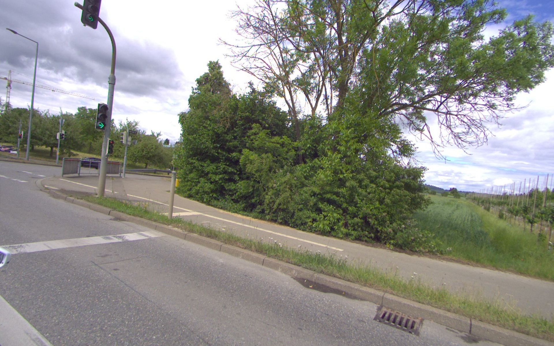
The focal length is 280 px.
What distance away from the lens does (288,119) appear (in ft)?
49.4

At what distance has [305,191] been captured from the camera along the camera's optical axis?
1081 cm

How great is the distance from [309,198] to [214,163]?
5.66 metres

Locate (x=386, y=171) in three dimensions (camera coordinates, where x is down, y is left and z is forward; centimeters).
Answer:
(-29, -381, 1001)

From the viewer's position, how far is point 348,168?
11.0 meters

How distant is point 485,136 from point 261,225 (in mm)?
7442

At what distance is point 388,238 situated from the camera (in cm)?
986

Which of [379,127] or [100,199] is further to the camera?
[379,127]

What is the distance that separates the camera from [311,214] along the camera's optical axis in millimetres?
10392

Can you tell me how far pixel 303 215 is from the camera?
10.4 m

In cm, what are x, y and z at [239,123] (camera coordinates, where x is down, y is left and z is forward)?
(-255, 181, 1321)

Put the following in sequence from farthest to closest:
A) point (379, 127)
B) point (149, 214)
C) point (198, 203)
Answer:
point (198, 203)
point (379, 127)
point (149, 214)

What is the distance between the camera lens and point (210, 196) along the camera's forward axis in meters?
13.1

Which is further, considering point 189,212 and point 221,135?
point 221,135

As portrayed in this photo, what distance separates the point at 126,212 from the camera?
749 centimetres

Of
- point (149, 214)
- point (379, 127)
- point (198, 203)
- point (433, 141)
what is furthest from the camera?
point (198, 203)

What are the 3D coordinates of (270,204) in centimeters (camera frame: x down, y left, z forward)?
(87, 31, 1096)

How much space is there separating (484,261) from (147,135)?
157 feet

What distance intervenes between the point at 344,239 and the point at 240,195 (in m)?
4.85

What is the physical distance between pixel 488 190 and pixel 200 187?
43638mm

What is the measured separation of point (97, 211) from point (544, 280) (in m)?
12.9

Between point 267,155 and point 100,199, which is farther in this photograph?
point 267,155

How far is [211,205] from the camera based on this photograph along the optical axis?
13.1m
